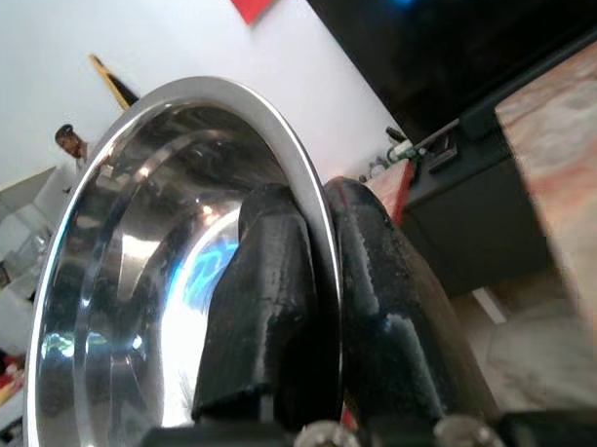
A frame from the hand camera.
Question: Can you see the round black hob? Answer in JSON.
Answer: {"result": false}

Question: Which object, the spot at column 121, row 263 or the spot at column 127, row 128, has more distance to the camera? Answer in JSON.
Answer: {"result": "spot at column 121, row 263"}

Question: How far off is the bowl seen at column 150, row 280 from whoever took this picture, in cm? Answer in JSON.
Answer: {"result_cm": 17.2}

